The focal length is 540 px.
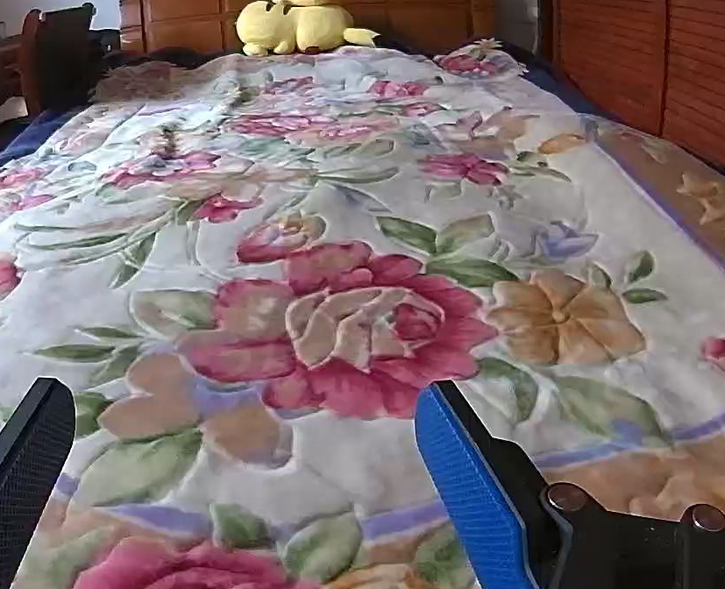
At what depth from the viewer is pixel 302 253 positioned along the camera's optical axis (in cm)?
63.2

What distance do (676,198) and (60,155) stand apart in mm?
1157

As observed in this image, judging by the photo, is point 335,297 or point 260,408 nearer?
point 260,408

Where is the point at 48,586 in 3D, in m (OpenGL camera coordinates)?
(-0.170, -0.181, -0.250)

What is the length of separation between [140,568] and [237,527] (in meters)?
0.066

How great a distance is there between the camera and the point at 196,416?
0.403 meters

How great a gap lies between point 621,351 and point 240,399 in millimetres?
335

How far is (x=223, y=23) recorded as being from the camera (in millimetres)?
1790

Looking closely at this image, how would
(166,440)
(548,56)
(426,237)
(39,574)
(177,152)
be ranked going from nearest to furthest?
1. (39,574)
2. (166,440)
3. (426,237)
4. (177,152)
5. (548,56)

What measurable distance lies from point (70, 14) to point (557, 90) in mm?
1448

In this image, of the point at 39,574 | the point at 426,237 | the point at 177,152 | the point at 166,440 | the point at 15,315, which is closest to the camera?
the point at 39,574

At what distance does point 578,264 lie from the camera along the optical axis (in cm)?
59.7

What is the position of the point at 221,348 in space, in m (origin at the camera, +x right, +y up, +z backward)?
(-0.126, -0.050, -0.482)

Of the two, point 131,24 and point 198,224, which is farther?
point 131,24

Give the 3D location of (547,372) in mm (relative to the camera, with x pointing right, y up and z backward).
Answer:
(158, -67, -440)

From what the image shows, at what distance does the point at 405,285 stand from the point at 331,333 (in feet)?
0.363

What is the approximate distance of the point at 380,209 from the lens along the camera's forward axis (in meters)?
0.731

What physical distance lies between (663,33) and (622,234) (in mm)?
661

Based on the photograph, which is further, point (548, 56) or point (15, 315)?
point (548, 56)

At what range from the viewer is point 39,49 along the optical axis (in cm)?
120.1

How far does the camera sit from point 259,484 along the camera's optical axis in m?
0.350

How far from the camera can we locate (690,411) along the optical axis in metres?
0.371

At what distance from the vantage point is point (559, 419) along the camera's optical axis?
0.393m
